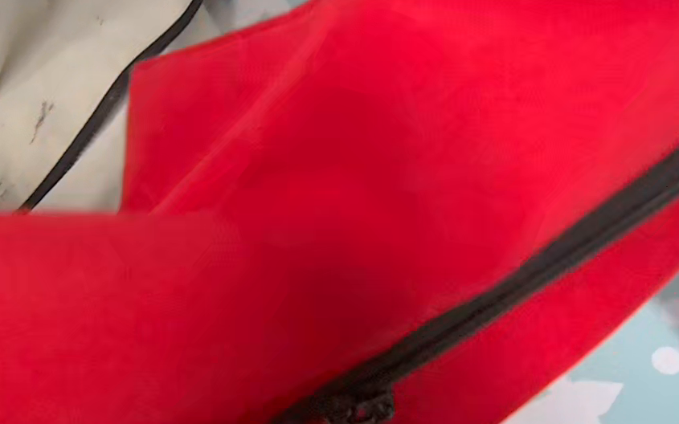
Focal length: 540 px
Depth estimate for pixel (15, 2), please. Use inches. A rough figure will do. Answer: 12 inches from the camera.
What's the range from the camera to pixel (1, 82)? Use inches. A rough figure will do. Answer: 13 inches.
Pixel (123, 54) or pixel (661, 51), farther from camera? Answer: Pixel (123, 54) is further.
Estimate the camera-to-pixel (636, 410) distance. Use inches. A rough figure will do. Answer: Maybe 17 inches.
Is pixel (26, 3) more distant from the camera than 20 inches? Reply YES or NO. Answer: NO
